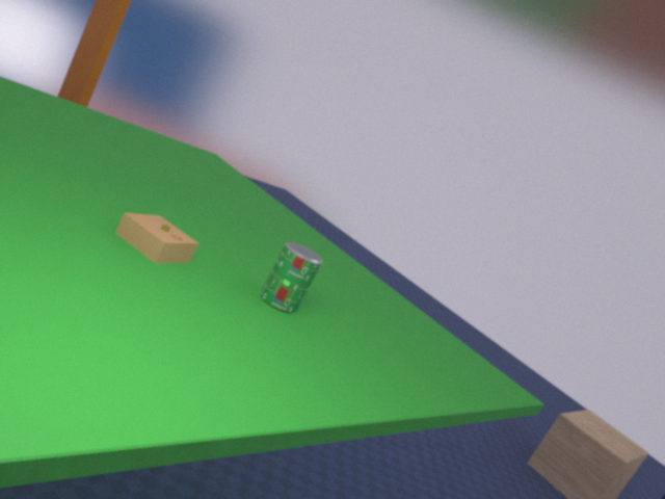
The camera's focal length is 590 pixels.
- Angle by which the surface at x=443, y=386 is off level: 0 degrees
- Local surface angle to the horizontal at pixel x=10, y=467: 89 degrees
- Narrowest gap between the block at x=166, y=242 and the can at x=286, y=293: 136 millimetres
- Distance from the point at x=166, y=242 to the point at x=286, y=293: 220 millimetres
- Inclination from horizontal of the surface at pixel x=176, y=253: 90 degrees
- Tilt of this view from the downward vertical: 78 degrees
